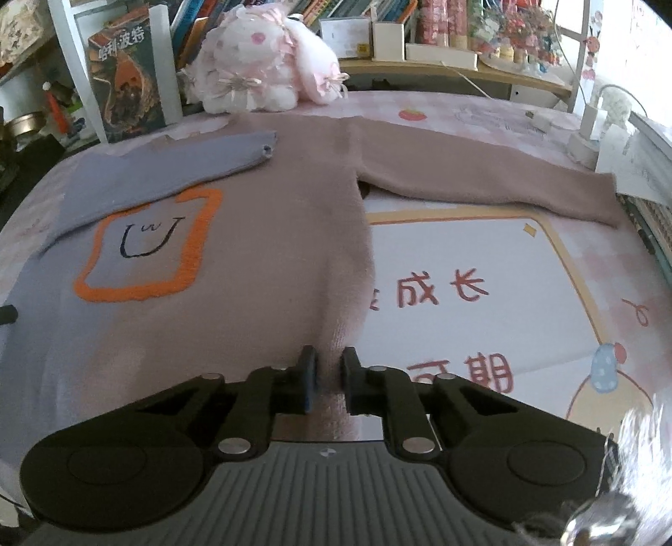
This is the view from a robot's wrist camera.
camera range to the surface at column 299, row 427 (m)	0.130
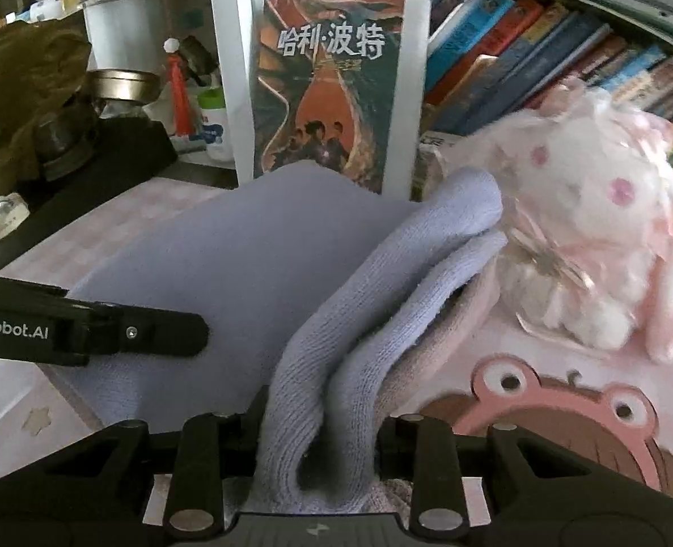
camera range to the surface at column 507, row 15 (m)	0.326
